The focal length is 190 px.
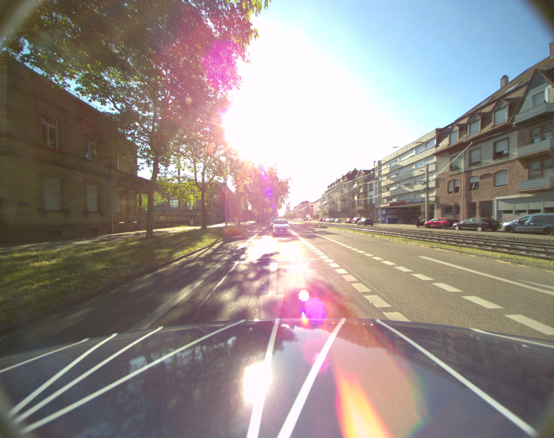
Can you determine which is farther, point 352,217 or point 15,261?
point 352,217

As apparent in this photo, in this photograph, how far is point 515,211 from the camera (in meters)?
21.6

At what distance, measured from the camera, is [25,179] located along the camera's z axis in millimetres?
10770

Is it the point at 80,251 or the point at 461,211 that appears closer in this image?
the point at 80,251

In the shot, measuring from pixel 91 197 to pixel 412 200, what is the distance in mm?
45880

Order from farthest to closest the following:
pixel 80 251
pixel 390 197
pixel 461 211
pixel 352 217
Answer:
pixel 352 217
pixel 390 197
pixel 461 211
pixel 80 251

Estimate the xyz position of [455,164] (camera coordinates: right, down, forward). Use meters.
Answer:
(26.32, -8.38, 28.82)

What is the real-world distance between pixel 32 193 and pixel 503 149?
139 ft

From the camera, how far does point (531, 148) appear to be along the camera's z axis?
19.5 meters

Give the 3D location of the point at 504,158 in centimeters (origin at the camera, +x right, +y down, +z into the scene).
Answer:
(2619, -720, 2252)

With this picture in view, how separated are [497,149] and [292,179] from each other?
129 feet

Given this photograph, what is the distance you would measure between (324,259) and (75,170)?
17.3 m

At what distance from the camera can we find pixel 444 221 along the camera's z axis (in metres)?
25.4

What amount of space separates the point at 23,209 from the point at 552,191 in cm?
4110

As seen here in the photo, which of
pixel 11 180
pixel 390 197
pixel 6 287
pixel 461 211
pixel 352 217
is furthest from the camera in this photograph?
pixel 352 217

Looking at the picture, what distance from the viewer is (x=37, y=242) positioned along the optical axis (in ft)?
36.7

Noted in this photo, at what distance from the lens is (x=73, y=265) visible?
6318 millimetres

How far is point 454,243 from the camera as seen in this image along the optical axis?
1190 cm

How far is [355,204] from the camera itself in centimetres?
6523

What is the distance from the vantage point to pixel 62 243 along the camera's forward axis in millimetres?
11190

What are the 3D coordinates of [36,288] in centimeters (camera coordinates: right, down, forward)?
(-553, 154, 445)

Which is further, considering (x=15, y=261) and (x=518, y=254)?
(x=518, y=254)

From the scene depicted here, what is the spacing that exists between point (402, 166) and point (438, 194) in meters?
11.3
